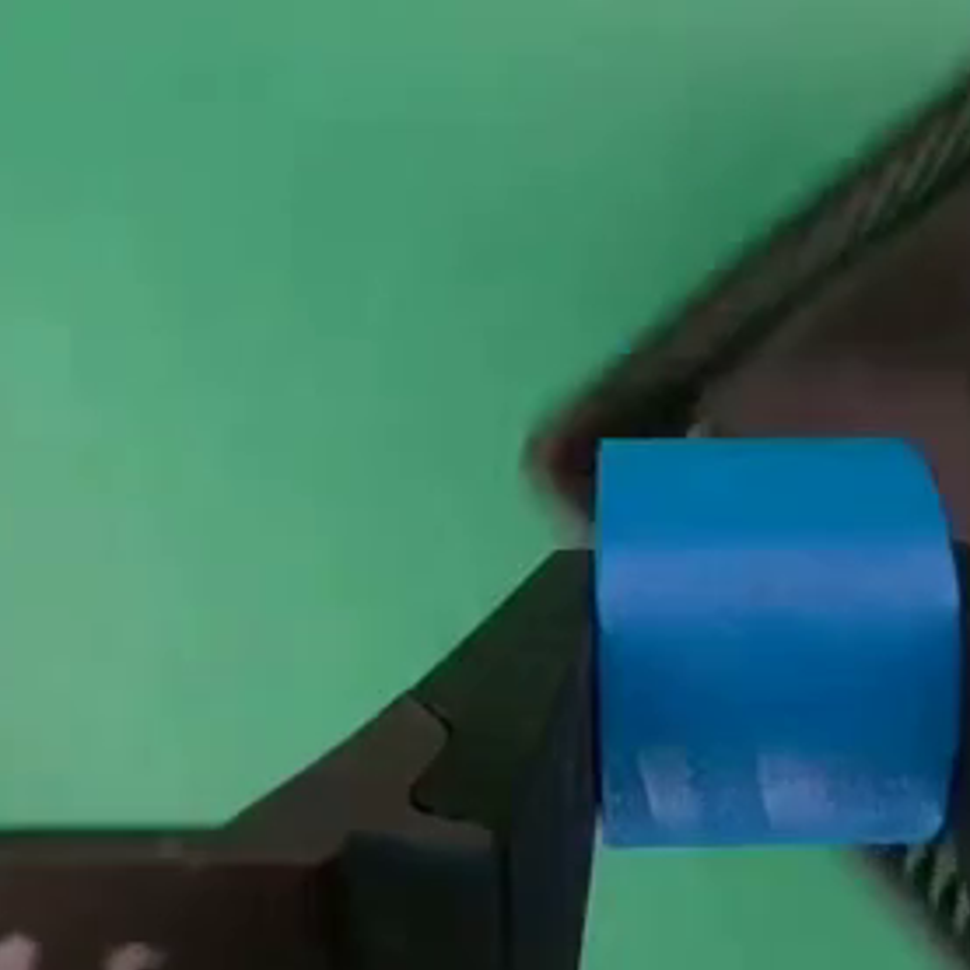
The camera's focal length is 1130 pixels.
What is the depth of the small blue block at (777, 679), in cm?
9.7
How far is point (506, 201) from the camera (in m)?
0.22
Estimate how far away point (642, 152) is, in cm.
21.4
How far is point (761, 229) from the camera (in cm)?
21.2
